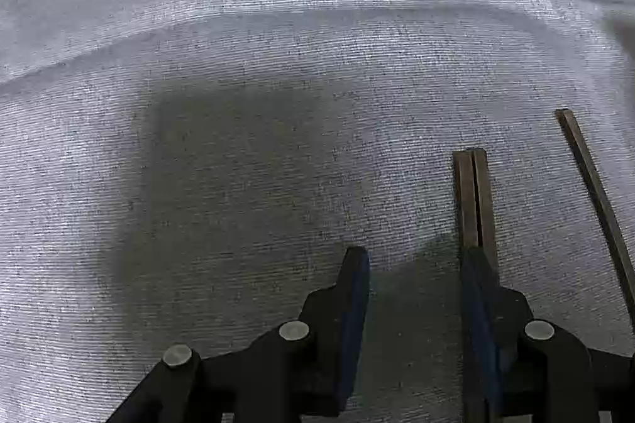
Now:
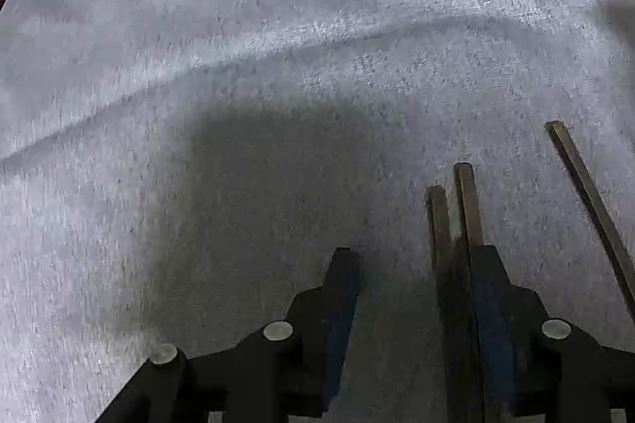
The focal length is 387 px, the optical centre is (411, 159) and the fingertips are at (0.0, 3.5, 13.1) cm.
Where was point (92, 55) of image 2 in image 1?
out of view
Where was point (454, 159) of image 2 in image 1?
[476, 132]
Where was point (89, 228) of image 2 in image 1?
[95, 162]
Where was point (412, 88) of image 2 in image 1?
[442, 61]
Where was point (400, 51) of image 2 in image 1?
[433, 27]
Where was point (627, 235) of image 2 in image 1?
[620, 218]
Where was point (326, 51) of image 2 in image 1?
[363, 16]
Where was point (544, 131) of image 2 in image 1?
[554, 116]
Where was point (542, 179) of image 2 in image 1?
[551, 158]
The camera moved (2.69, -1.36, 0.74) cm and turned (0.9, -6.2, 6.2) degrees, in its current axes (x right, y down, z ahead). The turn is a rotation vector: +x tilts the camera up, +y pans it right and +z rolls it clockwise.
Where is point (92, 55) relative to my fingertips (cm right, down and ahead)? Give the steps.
Same point in image 1: out of view, so can't triangulate
Estimated depth ≈ 15.7 cm
Right of the camera ≈ -18.1 cm
Down from the camera ≈ -5.9 cm
From the fingertips = (right, down, depth) - fingertips = (-18.1, -5.9, 15.7) - (0.0, 3.5, 13.1) = (-18.1, -9.4, 2.6) cm
Between the fingers? no
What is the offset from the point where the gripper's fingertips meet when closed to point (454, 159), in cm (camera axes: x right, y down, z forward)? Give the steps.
Same point in image 1: (476, 132)
Lens distortion: small
Without the rotation = (476, 132) rotated by (-0.9, 6.2, -6.2) degrees = (517, 128)
Parallax in x = 517 - 454 = 63 px
Pixels from centre = 517 - 411 = 106 px
Depth = (focal length × move right - pixels from centre × move ahead) / parallax = (387 × 2.69 - 106 × 0.74) / 63 = (1041.03 - 78.44) / 63 = 962.59 / 63 = 15.3 cm
Right of the camera = (x - centre x) × depth / focal length = (454 - 411) × 15.3 / 387 = 1.7 cm
Down from the camera = (y - centre y) × depth / focal length = (159 - 159) × 15.3 / 387 = 0.0 cm
From the fingertips = (right, down, depth) - fingertips = (1.7, 0.0, 15.3) - (0.0, 3.5, 13.1) = (1.7, -3.5, 2.2) cm
Between the fingers? no
